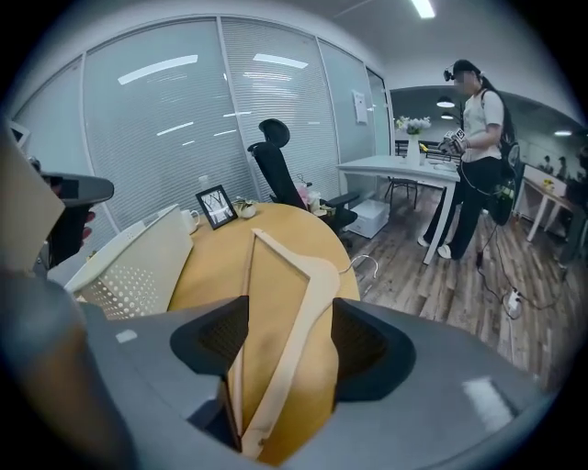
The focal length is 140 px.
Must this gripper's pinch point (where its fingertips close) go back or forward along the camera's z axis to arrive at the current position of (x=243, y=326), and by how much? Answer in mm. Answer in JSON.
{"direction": "back", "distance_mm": 26}

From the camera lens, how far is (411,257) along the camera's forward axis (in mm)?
984

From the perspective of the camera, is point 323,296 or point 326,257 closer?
point 323,296

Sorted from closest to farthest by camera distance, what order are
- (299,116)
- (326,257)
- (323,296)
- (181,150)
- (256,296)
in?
(323,296)
(256,296)
(326,257)
(181,150)
(299,116)

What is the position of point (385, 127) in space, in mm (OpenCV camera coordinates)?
(1743, -1986, 1949)

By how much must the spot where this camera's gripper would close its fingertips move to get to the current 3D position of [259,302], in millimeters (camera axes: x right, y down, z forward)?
(-42, 52, 87)

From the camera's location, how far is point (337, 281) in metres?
0.192

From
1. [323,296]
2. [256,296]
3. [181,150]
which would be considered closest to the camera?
[323,296]

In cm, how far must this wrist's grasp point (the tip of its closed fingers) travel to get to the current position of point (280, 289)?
10.8

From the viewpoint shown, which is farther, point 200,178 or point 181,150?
point 181,150

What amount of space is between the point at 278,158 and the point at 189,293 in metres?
0.600

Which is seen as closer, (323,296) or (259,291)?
(323,296)

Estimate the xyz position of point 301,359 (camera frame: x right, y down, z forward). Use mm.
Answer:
(10, 135, 118)

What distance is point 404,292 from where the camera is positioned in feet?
2.515

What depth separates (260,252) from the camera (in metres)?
0.304

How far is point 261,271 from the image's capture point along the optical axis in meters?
0.252

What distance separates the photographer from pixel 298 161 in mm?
1186

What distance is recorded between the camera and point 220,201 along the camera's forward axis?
19.75 inches

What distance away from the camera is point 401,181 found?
5.514ft

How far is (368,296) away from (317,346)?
916 millimetres

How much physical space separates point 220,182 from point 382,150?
272.2 centimetres

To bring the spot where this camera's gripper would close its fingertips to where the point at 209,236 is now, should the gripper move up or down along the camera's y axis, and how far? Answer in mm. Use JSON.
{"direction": "up", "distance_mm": 40}

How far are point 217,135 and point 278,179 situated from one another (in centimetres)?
58.3

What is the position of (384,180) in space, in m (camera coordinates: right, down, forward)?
(1.823, -1.040, 2.376)

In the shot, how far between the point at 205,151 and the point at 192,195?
0.310m

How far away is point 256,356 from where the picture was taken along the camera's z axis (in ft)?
0.416

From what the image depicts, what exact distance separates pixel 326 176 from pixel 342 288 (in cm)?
147.1
